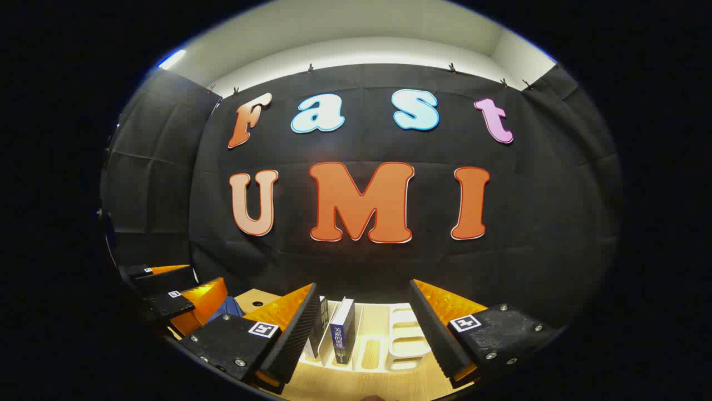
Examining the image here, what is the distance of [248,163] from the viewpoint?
2.379ft

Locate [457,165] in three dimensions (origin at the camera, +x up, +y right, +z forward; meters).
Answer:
(0.177, 0.394, 0.612)

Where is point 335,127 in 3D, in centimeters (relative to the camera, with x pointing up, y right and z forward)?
(37.4, -9.2, 69.7)

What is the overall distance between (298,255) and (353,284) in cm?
26.6

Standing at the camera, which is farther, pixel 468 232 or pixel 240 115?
pixel 240 115

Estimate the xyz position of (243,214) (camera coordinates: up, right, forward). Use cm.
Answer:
(-5.2, -53.4, 72.1)

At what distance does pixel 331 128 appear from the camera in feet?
2.294

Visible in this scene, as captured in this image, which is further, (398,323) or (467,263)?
(467,263)

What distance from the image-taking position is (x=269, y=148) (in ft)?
2.364

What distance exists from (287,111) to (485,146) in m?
0.961

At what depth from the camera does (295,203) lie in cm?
68.4

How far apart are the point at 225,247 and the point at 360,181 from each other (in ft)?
2.650

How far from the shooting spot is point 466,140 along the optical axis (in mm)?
616

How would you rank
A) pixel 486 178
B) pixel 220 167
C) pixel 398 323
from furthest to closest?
pixel 220 167 > pixel 486 178 > pixel 398 323

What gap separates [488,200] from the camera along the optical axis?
23.48 inches

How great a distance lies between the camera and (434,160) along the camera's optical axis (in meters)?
0.622

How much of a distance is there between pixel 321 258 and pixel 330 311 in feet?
0.834

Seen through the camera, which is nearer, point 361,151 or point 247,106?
point 361,151

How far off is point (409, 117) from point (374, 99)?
0.627 feet

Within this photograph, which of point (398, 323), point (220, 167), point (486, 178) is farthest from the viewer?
point (220, 167)

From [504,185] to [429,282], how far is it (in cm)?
57.7

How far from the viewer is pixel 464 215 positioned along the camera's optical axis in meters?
0.603

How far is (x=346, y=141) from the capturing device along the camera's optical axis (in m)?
0.674
